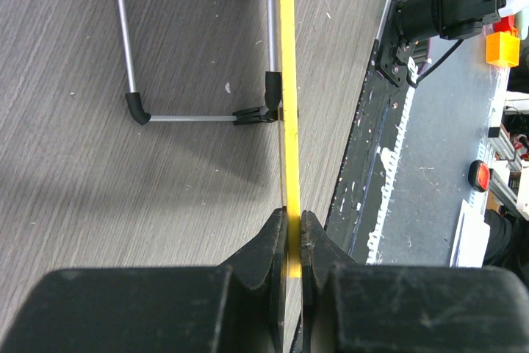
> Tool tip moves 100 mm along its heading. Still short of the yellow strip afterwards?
No
